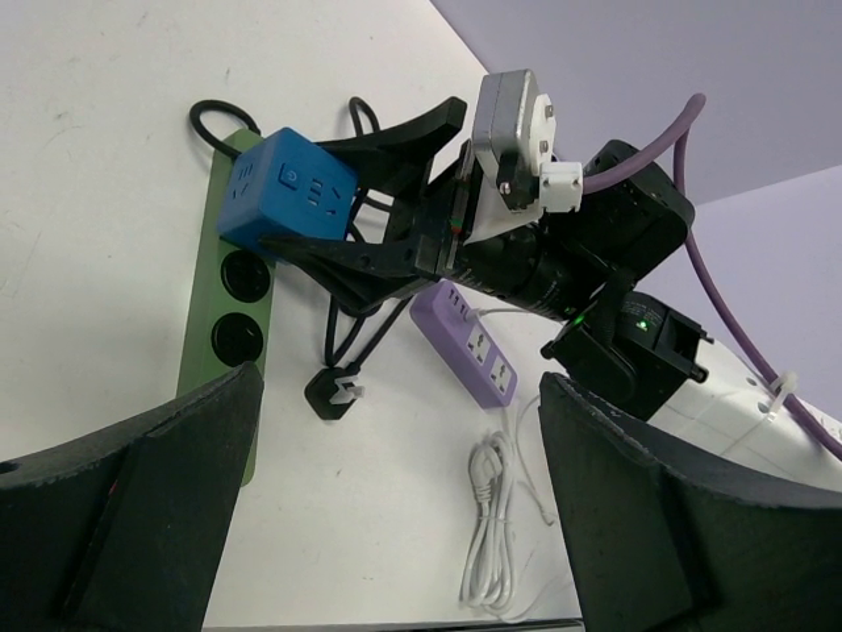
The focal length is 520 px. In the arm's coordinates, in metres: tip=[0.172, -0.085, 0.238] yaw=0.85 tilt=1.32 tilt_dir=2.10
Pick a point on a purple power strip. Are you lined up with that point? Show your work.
Purple power strip: at (440, 310)
Going straight down, the gripper lands at: (95, 421)
Error right in the picture ≈ 0.275 m
Error up in the picture ≈ 0.128 m
Picture right, in the arm's axes = (cos(yaw), sin(yaw)) = (cos(0.85), sin(0.85)) = (0.660, 0.751)
Picture up, in the arm's axes = (-sin(yaw), cos(yaw)) = (-0.751, 0.660)
Move = error right × picture right + error up × picture up = 0.275 × (0.660, 0.751) + 0.128 × (-0.751, 0.660) = (0.085, 0.291) m
New position = tip + move = (0.172, -0.085) + (0.085, 0.291) = (0.257, 0.206) m
Distance to move = √(0.085² + 0.291²) = 0.303 m
Lined up (within 0.02 m)? 0.303 ≥ 0.02, so no
